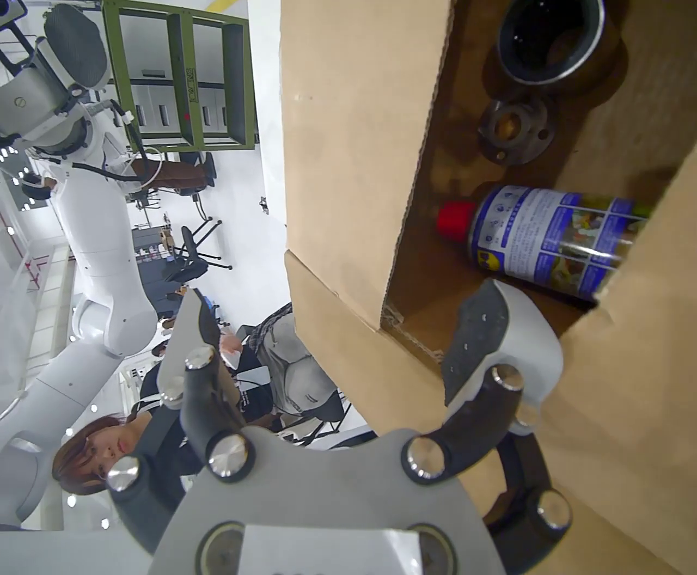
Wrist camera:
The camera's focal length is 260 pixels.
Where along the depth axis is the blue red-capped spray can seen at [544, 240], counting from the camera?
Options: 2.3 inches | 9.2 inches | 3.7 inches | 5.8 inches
5.8 inches
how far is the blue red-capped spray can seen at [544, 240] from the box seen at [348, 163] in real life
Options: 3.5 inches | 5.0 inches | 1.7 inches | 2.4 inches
5.0 inches
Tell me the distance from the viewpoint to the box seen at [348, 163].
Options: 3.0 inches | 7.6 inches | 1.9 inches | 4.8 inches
4.8 inches
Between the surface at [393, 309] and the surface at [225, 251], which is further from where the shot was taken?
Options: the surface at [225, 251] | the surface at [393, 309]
the surface at [225, 251]
